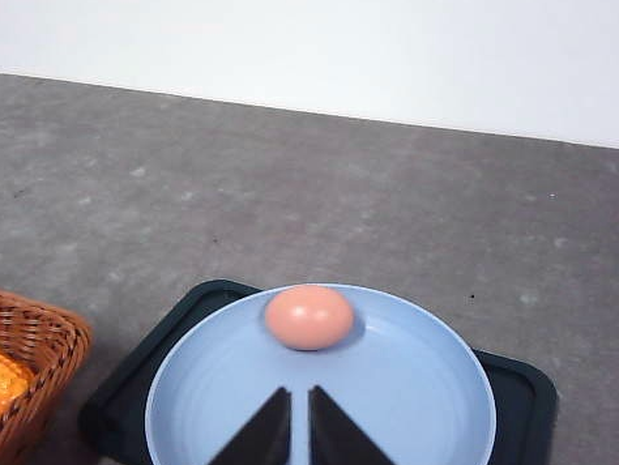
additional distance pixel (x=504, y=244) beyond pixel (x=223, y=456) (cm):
42.0
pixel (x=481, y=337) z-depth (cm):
41.8
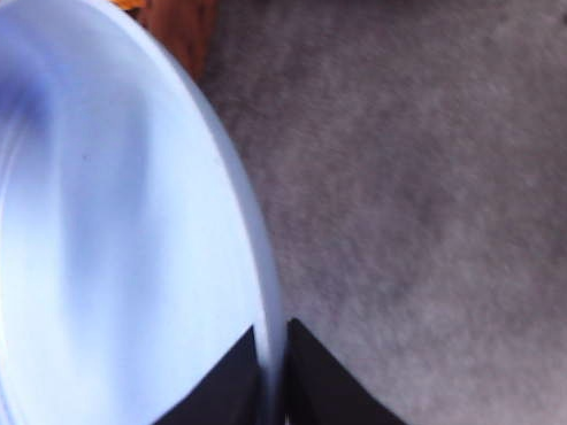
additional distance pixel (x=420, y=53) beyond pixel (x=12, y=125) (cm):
3.9
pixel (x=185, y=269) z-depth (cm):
14.6
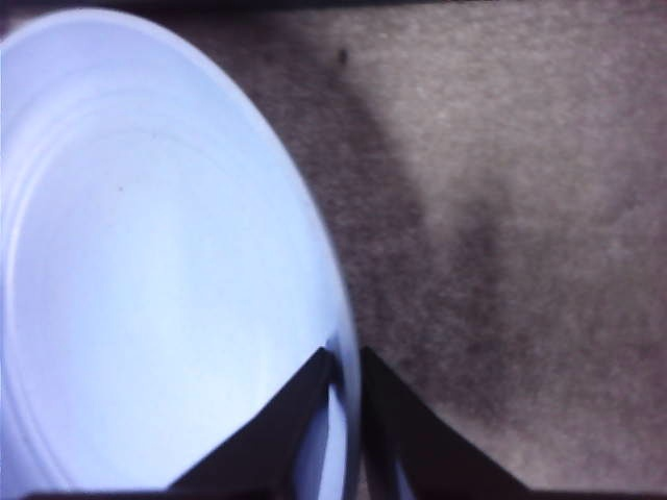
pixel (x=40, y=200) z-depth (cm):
16.1
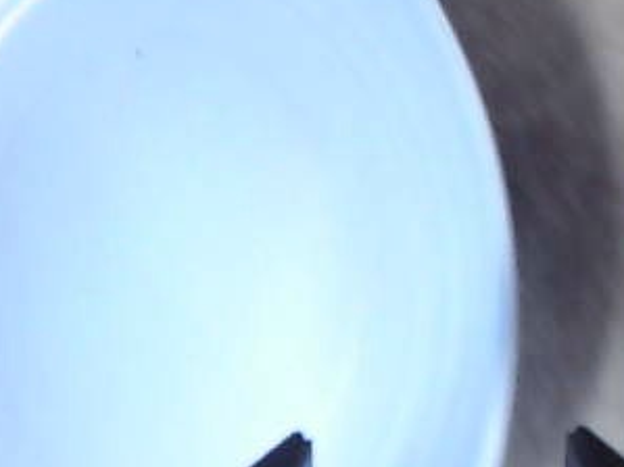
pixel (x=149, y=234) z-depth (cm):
22.2
